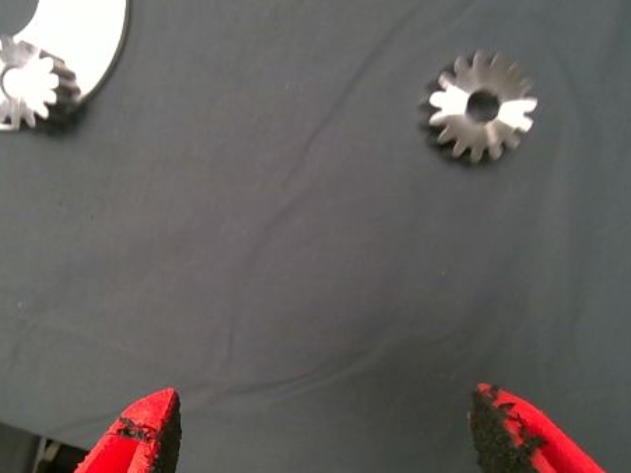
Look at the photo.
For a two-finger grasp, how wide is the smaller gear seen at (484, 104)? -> 6 cm
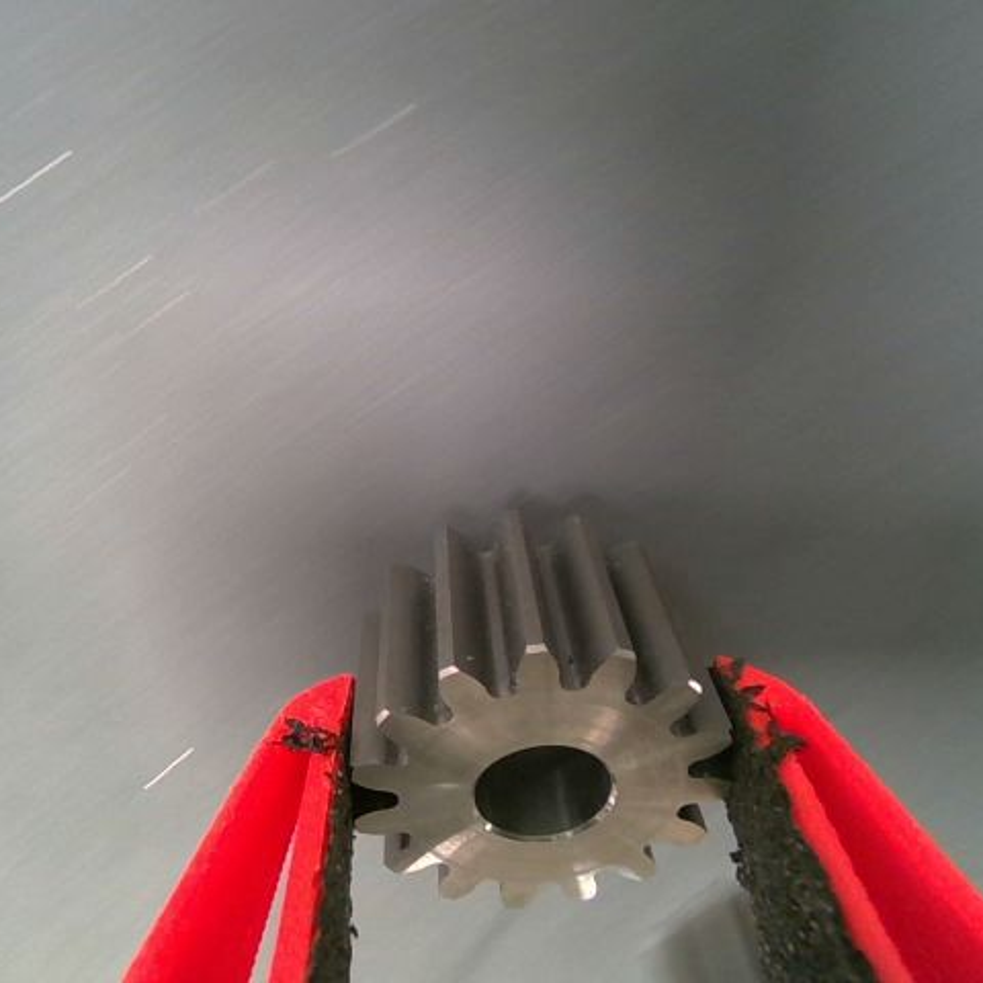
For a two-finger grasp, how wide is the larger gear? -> 4 cm
